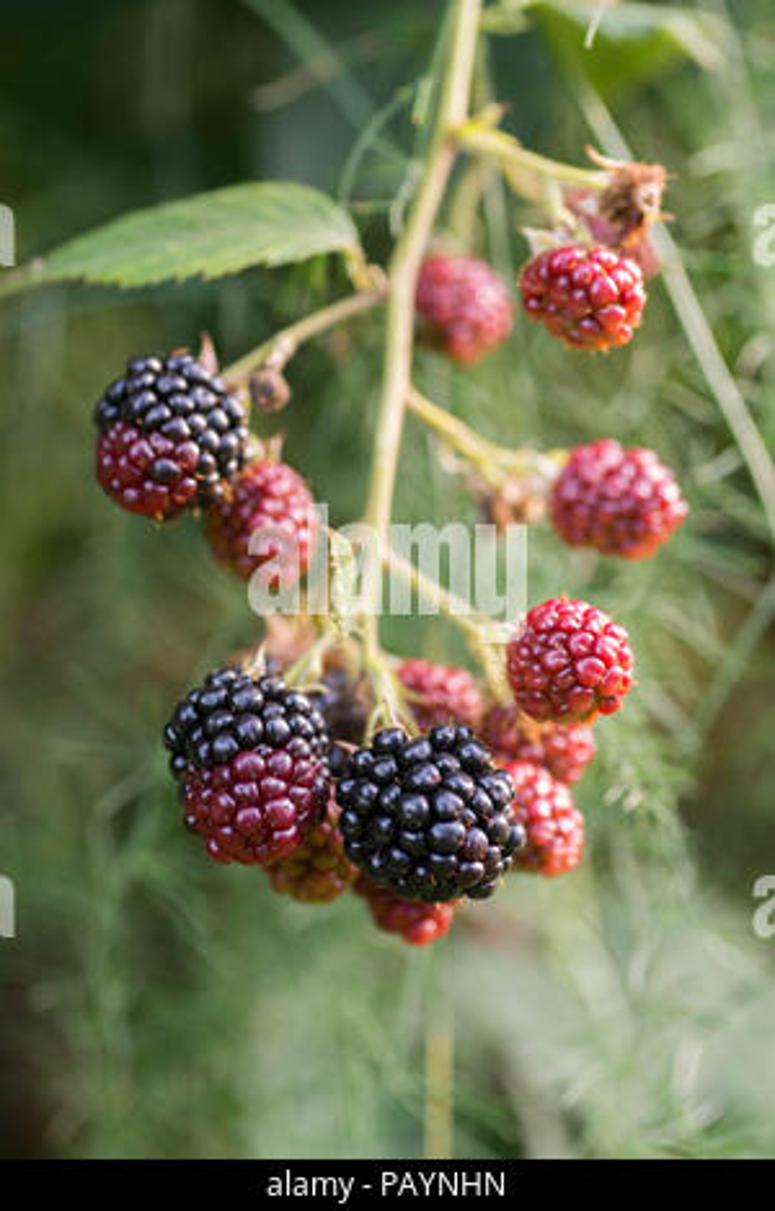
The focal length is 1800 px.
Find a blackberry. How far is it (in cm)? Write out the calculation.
Position in the image: (249, 765)
Edges: (231, 670), (267, 863)
Size in pixels = sqrt((267 - 231)**2 + (863 - 670)**2) = 196 px
True size ~ 2.0 cm
Distance = focal length * true size / size in pixels = 1800 * 2.0 / 196 = 18.4 cm
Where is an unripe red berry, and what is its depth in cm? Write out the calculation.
Position in the image: (616, 502)
Edges: (554, 486), (683, 517)
Size in pixels = sqrt((683 - 554)**2 + (517 - 486)**2) = 133 px
True size ~ 1.6 cm
Distance = focal length * true size / size in pixels = 1800 * 1.6 / 133 = 21.7 cm
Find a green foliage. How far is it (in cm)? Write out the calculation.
Position in the image: (207, 236)
Edges: (37, 272), (347, 215)
Size in pixels = sqrt((347 - 37)**2 + (272 - 215)**2) = 315 px
True size ~ 3.7 cm
Distance = focal length * true size / size in pixels = 1800 * 3.7 / 315 = 21.1 cm
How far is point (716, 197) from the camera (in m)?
0.275
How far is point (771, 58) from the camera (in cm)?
27.3
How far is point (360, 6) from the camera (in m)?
0.281
